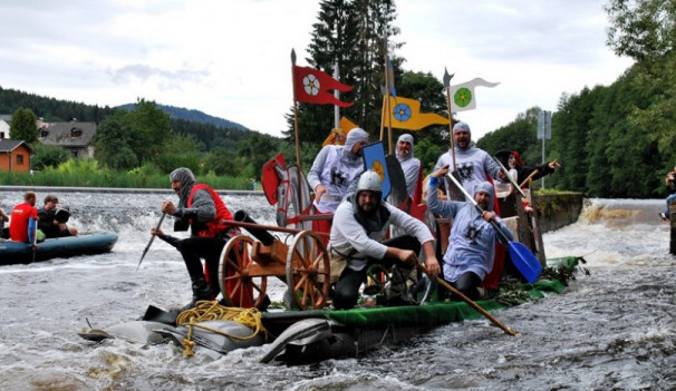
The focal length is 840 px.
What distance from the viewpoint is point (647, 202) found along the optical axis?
3345 centimetres

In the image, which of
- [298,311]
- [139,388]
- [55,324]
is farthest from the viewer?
[55,324]

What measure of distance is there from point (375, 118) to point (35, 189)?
22999 millimetres

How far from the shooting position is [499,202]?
11171 mm

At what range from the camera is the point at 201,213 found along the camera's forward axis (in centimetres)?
797

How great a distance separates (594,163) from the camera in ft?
224

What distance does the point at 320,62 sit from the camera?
149 ft

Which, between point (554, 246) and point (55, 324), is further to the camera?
point (554, 246)

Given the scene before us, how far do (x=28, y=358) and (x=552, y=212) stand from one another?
21.3m

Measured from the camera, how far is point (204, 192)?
321 inches

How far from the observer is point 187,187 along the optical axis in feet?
27.5

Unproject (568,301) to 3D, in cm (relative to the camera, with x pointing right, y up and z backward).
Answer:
(287, -132, -1061)

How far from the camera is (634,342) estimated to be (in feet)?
26.3

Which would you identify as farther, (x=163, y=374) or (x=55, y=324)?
(x=55, y=324)

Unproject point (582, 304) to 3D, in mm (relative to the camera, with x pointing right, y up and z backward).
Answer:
(2995, -1338, -10422)

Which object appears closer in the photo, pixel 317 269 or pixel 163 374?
pixel 163 374

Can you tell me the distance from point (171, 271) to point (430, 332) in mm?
9222

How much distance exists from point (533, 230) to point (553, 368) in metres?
4.73

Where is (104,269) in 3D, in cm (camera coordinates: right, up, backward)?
(-456, -144, -1630)

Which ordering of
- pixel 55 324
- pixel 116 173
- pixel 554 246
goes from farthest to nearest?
pixel 116 173 → pixel 554 246 → pixel 55 324

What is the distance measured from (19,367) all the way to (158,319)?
139cm

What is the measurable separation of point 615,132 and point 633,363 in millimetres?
59643

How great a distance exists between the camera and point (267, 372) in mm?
6576
